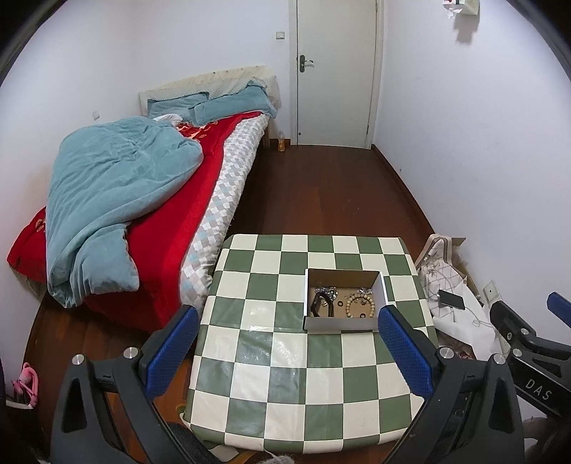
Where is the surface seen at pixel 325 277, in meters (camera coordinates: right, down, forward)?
(0.089, 0.082, 0.500)

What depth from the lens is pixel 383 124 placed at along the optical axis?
1847 mm

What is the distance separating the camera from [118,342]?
0.756 metres

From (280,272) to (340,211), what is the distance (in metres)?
1.006

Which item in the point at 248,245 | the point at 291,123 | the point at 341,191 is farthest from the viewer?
the point at 291,123

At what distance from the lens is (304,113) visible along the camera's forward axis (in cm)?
200.4

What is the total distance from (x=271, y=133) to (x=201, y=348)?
88.75 inches

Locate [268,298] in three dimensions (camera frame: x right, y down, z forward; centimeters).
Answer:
(-4.4, 13.4, 51.0)

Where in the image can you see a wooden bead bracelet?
(360,306)

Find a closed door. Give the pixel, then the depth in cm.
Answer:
[335,71], 164.1 cm

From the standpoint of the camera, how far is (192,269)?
1.806 ft

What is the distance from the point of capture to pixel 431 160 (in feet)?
3.791

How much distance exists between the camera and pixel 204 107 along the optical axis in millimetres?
1618

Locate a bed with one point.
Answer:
(142, 199)

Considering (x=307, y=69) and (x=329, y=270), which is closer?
(x=329, y=270)

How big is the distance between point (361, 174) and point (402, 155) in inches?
16.52

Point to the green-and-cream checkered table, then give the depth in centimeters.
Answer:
(278, 374), 38.1 centimeters

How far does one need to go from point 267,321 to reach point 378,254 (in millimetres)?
364

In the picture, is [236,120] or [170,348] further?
[236,120]

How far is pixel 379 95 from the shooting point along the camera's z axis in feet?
5.868

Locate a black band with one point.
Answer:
[317, 303]

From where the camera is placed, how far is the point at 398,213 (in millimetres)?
1446

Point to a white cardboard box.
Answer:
(343, 324)
